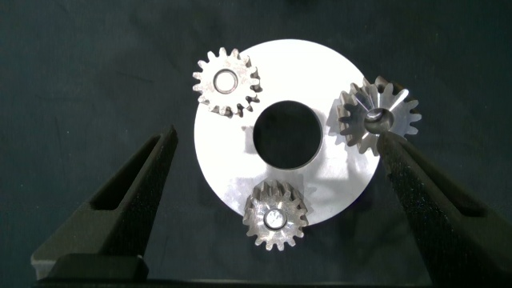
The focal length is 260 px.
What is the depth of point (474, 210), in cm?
7.9
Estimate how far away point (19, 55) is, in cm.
20.0
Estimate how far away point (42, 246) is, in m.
0.064
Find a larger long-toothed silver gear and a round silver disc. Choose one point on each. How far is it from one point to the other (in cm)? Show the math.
Larger long-toothed silver gear: pixel (274, 216), depth ≈ 16.8 cm
Round silver disc: pixel (306, 73), depth ≈ 18.7 cm
Gap across the image ≈ 10.1 cm
Depth gap = 18.7 − 16.8 = 1.9 cm
Straight-line distance = √(gap across the image² + depth gap²) = √(10.1² + 1.9²) = 10.3 cm
